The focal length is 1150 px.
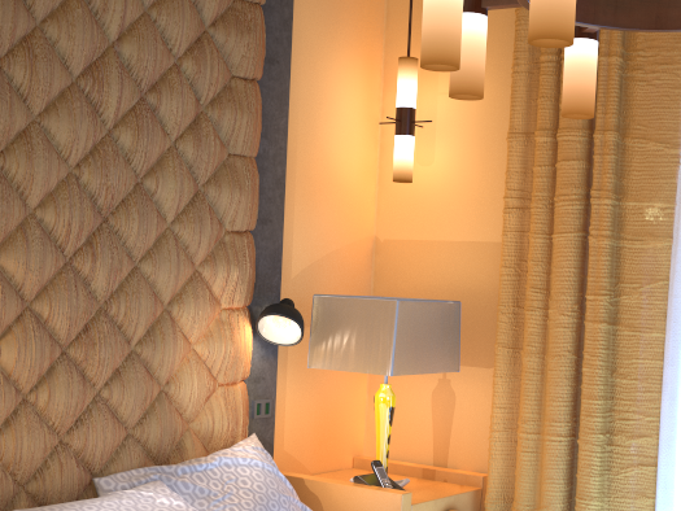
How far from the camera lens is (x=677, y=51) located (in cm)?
432

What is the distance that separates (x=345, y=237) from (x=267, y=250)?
59 cm

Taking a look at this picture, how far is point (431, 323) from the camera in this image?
15.1 feet

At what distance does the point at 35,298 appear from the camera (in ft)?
12.4

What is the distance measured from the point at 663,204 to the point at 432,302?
986 mm

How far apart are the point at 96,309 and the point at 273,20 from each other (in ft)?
4.70

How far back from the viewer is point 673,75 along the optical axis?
4322mm

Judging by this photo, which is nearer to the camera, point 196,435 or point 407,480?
point 196,435

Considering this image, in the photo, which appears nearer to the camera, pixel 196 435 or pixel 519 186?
pixel 196 435

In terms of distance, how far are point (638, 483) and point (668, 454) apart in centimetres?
18

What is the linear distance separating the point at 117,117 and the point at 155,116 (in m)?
0.18

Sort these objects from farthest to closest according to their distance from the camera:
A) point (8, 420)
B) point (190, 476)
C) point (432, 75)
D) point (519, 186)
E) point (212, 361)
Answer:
point (432, 75) → point (519, 186) → point (212, 361) → point (190, 476) → point (8, 420)

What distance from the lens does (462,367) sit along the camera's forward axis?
16.4 ft

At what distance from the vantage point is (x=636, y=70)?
14.4ft

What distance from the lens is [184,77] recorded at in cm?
428

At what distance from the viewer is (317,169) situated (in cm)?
499

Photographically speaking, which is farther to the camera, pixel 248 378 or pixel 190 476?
pixel 248 378

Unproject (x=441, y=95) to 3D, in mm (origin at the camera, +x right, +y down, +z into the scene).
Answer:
(452, -710, 5151)

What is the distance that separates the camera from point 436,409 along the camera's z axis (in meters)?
5.08

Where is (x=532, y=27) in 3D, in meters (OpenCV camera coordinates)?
(0.36, -0.43, 2.16)

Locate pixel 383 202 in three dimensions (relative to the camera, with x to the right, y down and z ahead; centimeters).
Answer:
(20, -24, 531)

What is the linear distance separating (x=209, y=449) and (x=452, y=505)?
101 centimetres

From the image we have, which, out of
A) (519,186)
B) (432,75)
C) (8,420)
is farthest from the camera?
(432,75)
